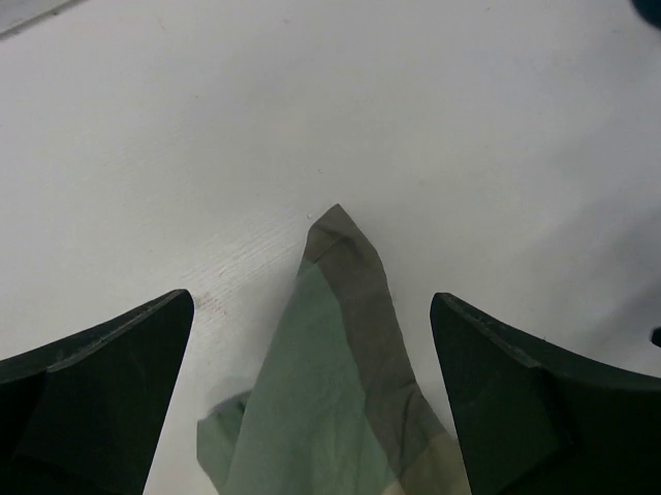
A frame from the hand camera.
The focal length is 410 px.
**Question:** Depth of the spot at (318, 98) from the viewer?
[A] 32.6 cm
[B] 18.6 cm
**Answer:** [A] 32.6 cm

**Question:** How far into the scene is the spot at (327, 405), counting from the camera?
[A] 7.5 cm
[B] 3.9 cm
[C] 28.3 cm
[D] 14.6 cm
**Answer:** [C] 28.3 cm

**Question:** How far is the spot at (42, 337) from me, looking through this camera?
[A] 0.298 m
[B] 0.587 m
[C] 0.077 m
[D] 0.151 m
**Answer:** [A] 0.298 m

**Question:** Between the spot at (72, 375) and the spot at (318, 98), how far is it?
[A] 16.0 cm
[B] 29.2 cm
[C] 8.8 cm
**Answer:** [B] 29.2 cm

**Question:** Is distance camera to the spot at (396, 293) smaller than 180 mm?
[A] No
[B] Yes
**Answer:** [A] No

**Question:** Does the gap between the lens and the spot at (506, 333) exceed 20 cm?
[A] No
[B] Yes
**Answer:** [A] No

